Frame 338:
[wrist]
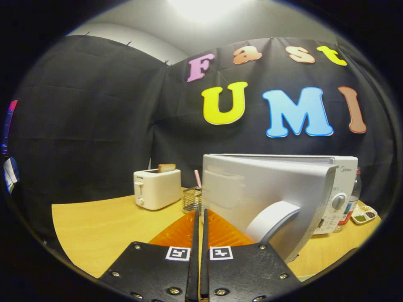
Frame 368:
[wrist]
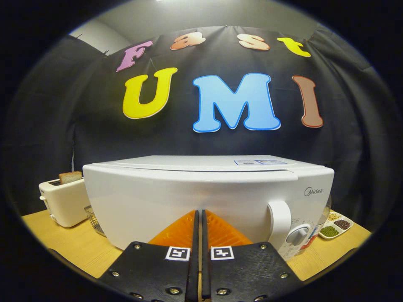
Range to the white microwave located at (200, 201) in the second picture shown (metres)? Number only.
0.135
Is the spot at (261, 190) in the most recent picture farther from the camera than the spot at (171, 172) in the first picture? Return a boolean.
false
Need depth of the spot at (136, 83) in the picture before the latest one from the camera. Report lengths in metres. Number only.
0.895
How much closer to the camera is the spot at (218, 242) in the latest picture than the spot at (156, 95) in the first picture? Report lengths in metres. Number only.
0.984
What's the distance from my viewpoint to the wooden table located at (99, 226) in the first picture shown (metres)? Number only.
0.265
